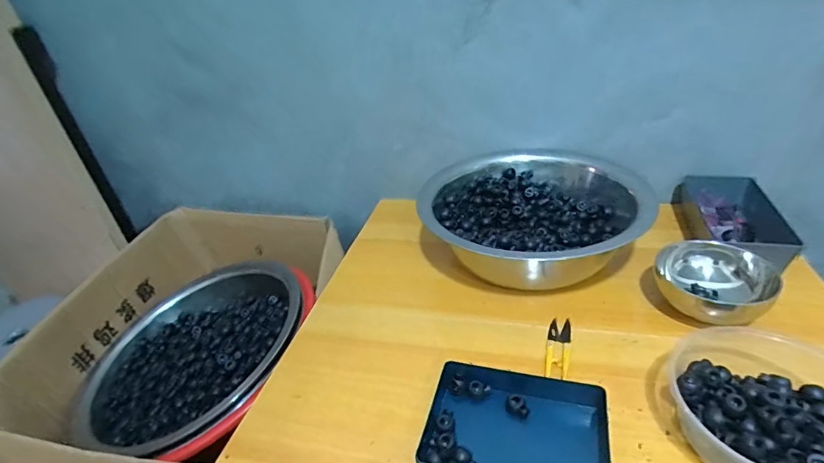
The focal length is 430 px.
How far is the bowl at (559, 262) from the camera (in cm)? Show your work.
Opposite edges: (416, 211), (658, 211)
True size ≈ 35.2 cm
Size in pixels = 658 - 416 = 242 px
Distance = focal length · true size / size in pixels = 430 · 35.2 / 242 = 62.5 cm
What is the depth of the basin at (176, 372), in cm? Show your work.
Opposite edges: (271, 260), (115, 454)
True size ≈ 36.5 cm
Size in pixels = √((271 - 115)² + (454 - 260)²) = 249 px
Distance = focal length · true size / size in pixels = 430 · 36.5 / 249 = 63.0 cm
